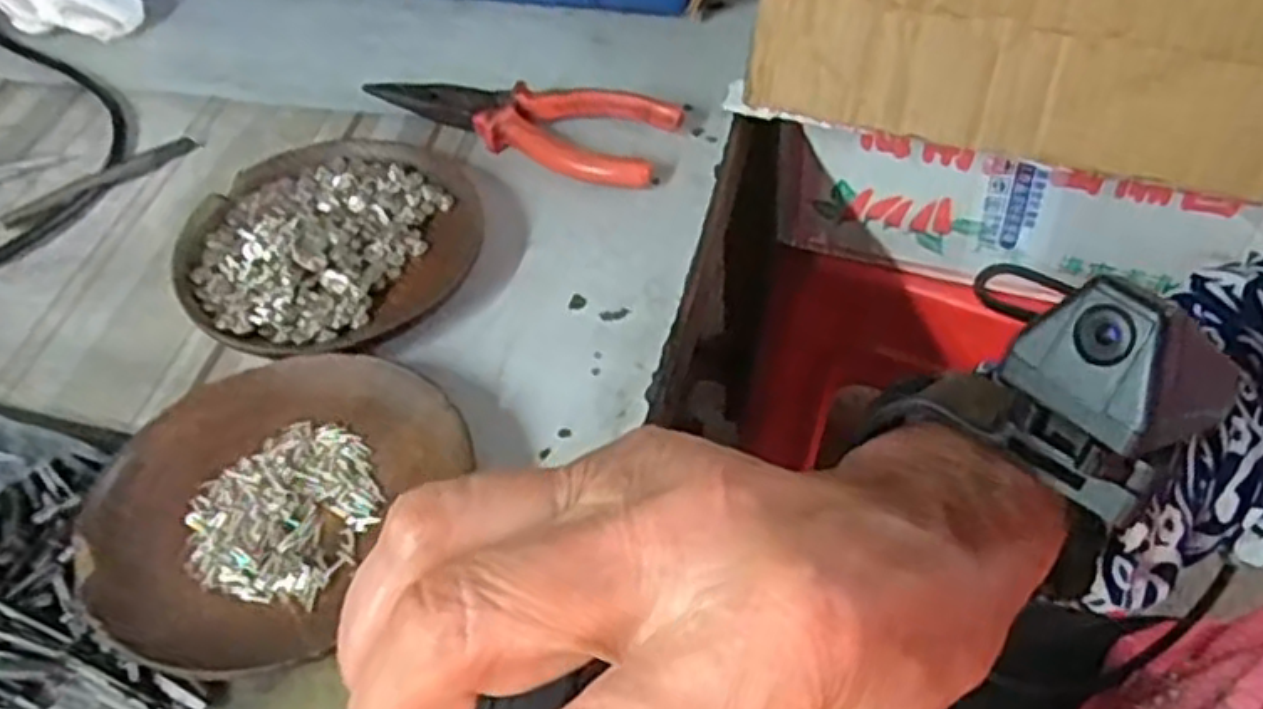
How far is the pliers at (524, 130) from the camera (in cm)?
44.1
